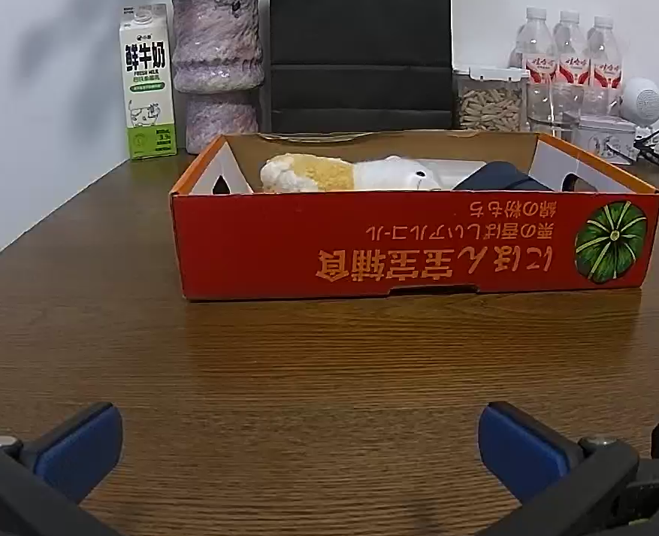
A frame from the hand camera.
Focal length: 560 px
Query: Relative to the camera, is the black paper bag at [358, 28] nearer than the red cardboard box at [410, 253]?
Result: No
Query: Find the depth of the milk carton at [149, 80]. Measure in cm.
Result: Approximately 76.7 cm
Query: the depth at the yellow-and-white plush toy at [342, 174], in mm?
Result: Approximately 375 mm
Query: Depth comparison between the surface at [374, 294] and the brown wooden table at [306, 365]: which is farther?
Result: The surface at [374, 294]
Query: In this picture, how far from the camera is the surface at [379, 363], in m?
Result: Approximately 0.294 m
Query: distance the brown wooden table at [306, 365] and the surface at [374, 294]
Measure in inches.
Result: Approximately 3.3 in
